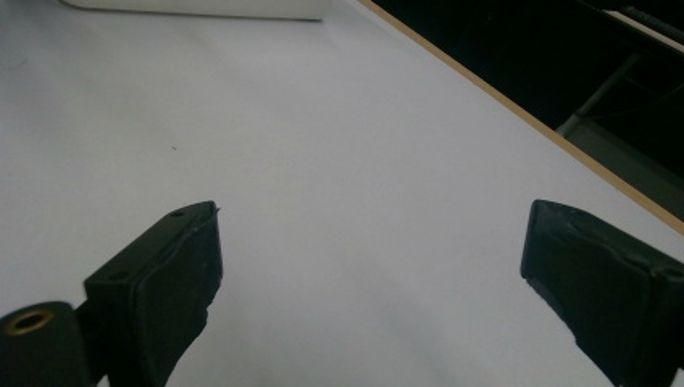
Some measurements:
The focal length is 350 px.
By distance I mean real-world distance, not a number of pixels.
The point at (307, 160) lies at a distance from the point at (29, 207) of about 14.5 centimetres.
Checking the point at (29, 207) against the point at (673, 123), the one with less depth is the point at (29, 207).
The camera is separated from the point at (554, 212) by 8.4 centimetres.
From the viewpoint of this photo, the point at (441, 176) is 27.8 centimetres away.
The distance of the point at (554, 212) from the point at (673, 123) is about 198.6 centimetres.
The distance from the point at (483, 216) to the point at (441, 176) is 4.4 centimetres.
